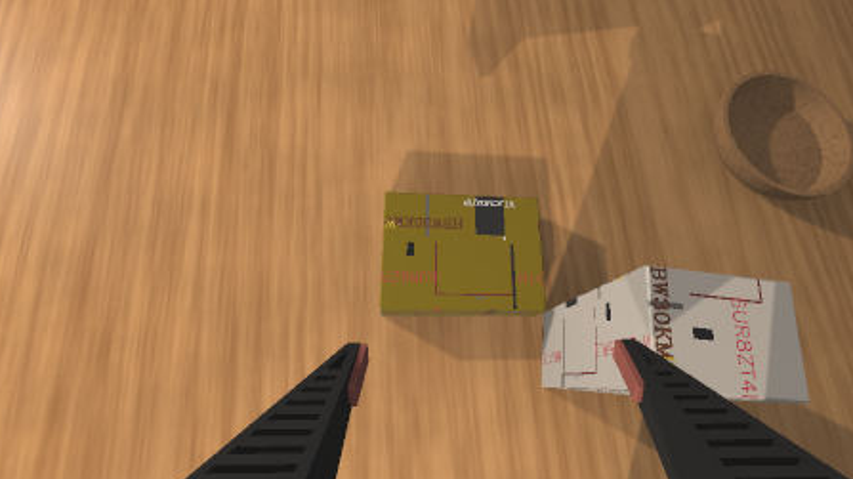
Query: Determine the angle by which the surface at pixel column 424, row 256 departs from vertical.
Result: Roughly 90 deg
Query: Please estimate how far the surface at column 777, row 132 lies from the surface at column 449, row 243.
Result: Roughly 0.26 m
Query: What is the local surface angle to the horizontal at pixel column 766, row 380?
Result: Roughly 0 deg
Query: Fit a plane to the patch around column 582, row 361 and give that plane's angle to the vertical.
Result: Roughly 0 deg
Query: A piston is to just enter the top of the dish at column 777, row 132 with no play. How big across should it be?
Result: Roughly 0.09 m
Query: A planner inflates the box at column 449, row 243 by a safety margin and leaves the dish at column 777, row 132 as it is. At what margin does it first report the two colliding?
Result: Roughly 0.14 m
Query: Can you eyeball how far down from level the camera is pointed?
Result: Roughly 73 deg
